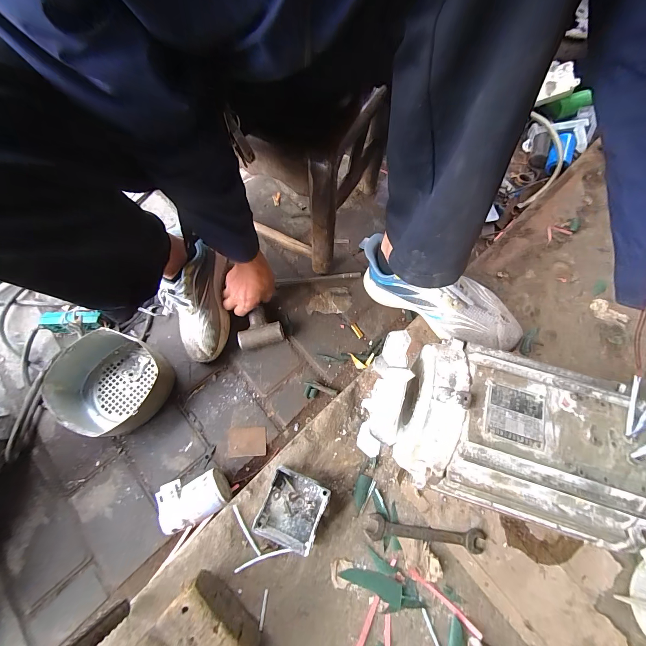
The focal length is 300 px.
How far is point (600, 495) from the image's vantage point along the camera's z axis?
263 mm

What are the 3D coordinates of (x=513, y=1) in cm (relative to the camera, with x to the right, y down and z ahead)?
(10.9, -18.5, 17.5)

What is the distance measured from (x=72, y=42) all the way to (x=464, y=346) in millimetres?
393

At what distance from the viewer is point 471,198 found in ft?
0.876

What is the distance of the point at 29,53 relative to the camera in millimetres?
202

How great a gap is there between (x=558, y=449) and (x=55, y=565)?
2.600 ft

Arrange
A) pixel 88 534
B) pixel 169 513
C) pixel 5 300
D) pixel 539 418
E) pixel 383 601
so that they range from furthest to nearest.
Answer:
pixel 5 300, pixel 88 534, pixel 169 513, pixel 383 601, pixel 539 418

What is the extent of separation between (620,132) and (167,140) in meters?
0.377

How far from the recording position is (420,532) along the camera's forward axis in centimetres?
38.2

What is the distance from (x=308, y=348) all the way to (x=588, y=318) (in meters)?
0.501

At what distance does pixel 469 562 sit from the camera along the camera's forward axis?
0.372m

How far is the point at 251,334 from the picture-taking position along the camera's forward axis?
2.067 feet

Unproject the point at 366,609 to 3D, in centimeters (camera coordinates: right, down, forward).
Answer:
(5.1, 33.6, 35.6)

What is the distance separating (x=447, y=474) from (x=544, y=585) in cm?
24.3

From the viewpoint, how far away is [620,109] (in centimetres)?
23.8

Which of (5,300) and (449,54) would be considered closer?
(449,54)

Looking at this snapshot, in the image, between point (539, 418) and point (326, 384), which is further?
point (326, 384)

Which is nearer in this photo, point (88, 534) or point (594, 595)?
point (594, 595)

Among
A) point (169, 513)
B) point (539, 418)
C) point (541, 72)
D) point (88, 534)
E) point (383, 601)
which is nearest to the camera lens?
point (541, 72)

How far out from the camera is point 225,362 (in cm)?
64.8

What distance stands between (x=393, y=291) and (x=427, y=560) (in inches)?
14.40

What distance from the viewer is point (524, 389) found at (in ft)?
0.935

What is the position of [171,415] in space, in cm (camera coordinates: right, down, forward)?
(-30.5, 18.7, 61.2)
